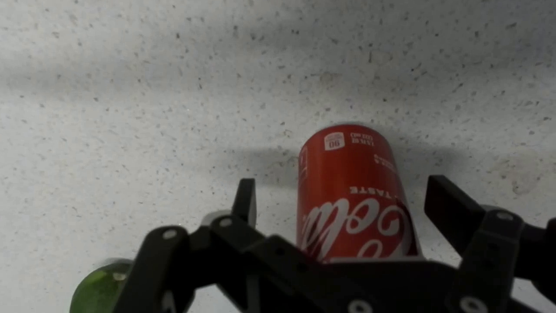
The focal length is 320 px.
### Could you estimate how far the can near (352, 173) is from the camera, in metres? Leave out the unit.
0.151

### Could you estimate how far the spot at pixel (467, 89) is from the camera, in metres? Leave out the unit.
0.171

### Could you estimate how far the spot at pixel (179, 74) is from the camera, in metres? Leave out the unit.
0.175

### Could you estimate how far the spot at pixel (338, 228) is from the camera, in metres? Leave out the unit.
0.134

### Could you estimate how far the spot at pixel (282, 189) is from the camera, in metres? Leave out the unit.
0.224

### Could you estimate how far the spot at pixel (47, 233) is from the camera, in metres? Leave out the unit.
0.271

